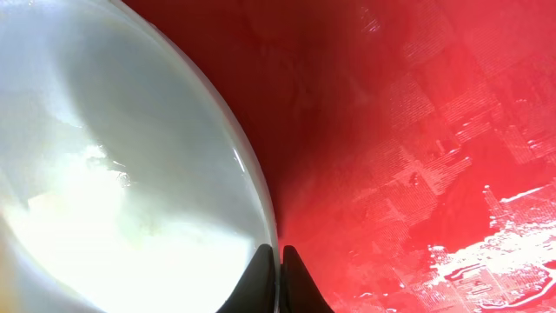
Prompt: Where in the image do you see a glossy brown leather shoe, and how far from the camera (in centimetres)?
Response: not in view

